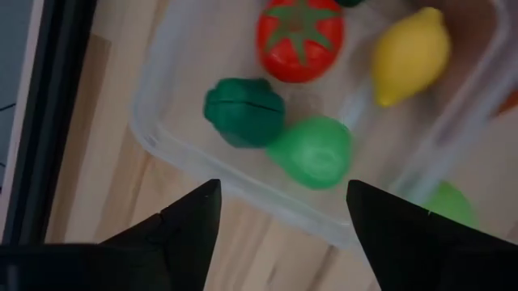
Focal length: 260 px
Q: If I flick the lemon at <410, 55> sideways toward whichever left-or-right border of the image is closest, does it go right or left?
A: Right
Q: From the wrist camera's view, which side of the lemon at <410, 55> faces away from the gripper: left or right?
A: Right
